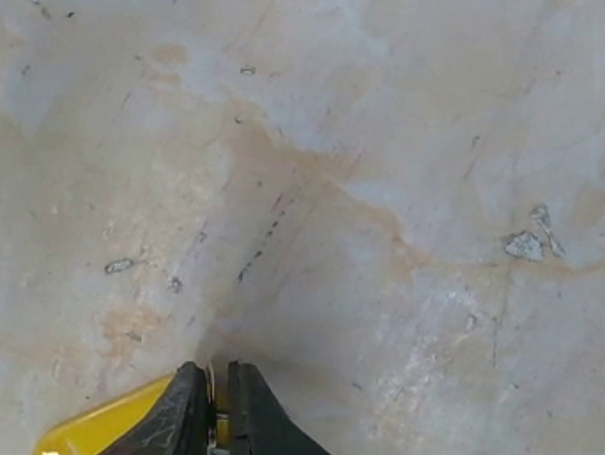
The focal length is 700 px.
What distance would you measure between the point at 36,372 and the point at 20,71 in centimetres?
6.5

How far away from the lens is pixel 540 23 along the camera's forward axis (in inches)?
5.67

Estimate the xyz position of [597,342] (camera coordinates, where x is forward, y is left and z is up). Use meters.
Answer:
(0.151, -0.062, -0.025)

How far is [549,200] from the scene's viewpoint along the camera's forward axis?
0.148 metres

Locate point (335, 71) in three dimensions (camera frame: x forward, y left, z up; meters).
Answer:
(0.144, -0.006, 0.031)

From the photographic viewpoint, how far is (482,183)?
147 mm

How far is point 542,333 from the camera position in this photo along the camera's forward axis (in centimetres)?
15.0

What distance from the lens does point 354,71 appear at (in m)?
0.144

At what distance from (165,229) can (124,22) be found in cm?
4.3

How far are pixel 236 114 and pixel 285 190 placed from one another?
0.061 ft

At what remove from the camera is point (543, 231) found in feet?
0.486

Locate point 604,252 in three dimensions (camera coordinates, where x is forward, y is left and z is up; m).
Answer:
(0.149, -0.062, -0.005)

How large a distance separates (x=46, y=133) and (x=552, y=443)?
12.8 cm

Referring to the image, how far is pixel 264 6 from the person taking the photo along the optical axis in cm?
14.2

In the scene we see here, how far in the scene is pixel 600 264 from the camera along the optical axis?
5.87 inches

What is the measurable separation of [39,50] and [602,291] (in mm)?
127

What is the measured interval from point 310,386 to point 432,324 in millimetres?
29

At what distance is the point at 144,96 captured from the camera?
144 mm
